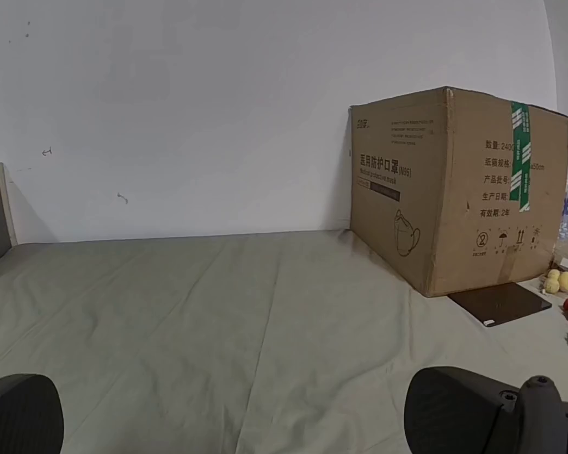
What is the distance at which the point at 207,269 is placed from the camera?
2.851 ft

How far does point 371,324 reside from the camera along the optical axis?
61.6 cm

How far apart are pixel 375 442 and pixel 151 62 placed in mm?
1280

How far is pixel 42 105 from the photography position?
3.095 ft

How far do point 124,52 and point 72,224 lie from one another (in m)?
0.75

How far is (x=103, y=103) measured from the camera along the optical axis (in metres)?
1.00

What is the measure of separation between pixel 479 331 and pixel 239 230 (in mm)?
925

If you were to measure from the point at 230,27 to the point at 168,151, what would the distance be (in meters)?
0.54

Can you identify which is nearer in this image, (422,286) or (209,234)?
(422,286)

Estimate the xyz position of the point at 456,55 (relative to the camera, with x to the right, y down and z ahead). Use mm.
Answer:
(812, -759, 1141)

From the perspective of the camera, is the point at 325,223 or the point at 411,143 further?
the point at 325,223

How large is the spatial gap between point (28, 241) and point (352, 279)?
1367 millimetres

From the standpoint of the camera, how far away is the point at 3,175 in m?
0.97

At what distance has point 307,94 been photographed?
1.12m

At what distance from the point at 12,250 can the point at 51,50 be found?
875mm

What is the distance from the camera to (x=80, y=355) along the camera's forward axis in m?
0.46

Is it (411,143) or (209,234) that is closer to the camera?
(411,143)

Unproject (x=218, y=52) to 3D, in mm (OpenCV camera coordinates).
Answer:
(-226, -656, 1023)

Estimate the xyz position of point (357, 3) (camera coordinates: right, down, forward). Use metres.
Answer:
(0.331, -0.893, 1.028)

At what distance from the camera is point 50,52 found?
88.5 centimetres

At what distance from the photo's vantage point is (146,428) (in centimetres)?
34.2
